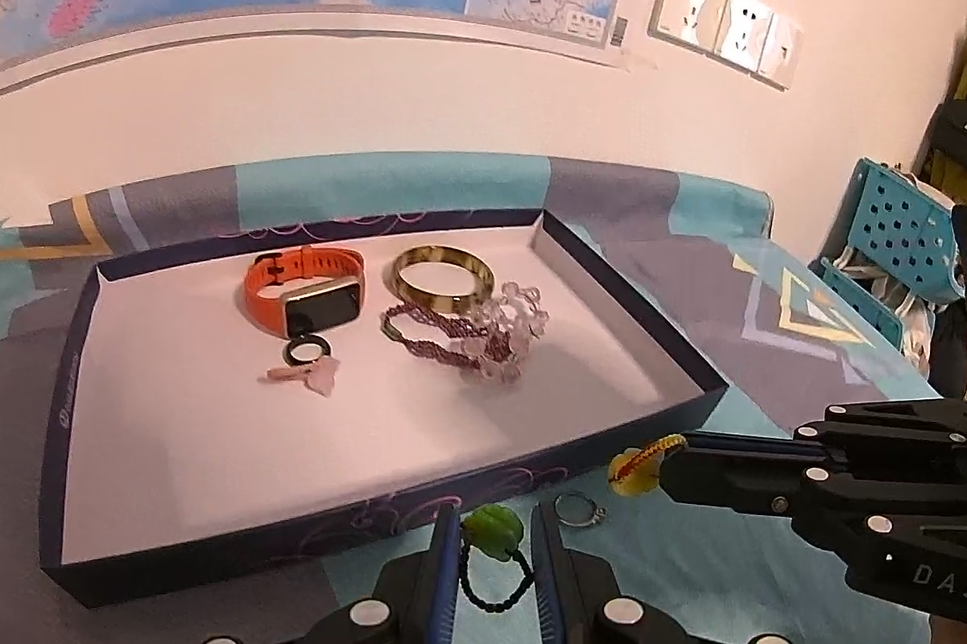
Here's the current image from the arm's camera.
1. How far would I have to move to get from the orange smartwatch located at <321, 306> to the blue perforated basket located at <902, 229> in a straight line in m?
About 0.902 meters, straight-line.
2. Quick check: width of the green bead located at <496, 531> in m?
Approximately 0.015 meters.
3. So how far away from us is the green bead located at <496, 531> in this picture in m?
Estimated at 0.122 meters.
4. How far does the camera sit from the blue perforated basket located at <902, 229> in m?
It's roughly 0.598 meters from the lens.
